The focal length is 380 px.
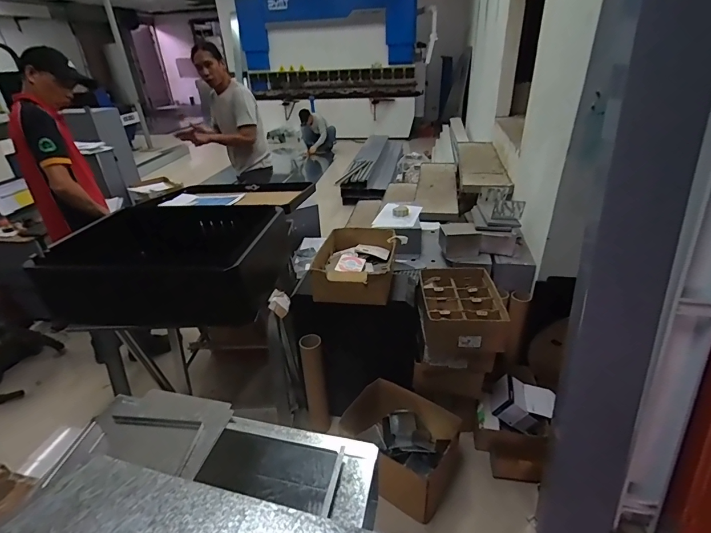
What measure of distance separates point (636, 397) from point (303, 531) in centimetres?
149.7

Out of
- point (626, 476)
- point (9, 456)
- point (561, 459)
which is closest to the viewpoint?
point (626, 476)

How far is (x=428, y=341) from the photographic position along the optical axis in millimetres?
1457

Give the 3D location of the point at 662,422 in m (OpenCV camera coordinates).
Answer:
(1.023, 0.520, 1.252)

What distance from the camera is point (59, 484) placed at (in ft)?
2.12

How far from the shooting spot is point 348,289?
1.39 meters

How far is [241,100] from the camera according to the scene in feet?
8.05

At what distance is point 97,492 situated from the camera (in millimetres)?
625

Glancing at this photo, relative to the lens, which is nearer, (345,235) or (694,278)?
(694,278)

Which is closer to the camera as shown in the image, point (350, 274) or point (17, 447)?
point (350, 274)

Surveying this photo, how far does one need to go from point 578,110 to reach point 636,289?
67.3 cm

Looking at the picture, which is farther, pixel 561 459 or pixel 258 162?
pixel 258 162

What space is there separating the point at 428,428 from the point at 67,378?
2093mm

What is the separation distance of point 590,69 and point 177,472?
163.1 centimetres

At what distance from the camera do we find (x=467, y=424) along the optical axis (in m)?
1.59

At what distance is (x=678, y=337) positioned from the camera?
1.16 meters

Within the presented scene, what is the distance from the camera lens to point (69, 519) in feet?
1.94

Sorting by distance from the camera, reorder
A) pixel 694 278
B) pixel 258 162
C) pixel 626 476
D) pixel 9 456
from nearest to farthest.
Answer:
pixel 694 278
pixel 626 476
pixel 9 456
pixel 258 162

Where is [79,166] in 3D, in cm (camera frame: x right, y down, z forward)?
(-125.2, -45.2, 170.4)

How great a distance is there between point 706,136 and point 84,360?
9.967 ft

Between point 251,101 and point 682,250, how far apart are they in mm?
2377

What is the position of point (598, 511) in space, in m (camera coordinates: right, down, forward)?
(0.899, 0.905, 1.390)

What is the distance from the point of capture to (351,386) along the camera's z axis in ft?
5.37
